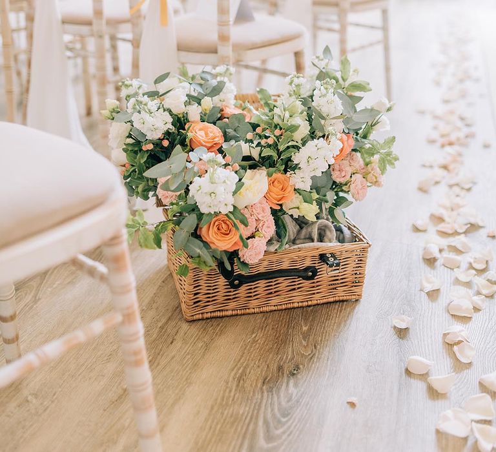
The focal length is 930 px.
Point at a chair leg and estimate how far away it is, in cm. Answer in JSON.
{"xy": [387, 51], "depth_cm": 333.0}
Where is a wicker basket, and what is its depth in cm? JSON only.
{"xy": [273, 276], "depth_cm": 204.9}
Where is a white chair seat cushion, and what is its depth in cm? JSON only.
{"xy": [240, 33], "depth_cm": 254.6}
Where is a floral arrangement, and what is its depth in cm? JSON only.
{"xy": [247, 158], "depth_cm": 204.9}
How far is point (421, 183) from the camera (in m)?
2.71
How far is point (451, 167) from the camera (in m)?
2.83
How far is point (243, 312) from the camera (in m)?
2.10
